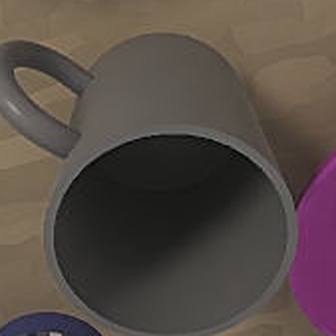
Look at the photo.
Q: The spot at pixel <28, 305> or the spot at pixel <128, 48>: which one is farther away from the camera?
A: I'd go with the spot at pixel <28, 305>.
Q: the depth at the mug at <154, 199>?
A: 29.1 cm or so.
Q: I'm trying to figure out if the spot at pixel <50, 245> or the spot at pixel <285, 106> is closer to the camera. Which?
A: the spot at pixel <50, 245>
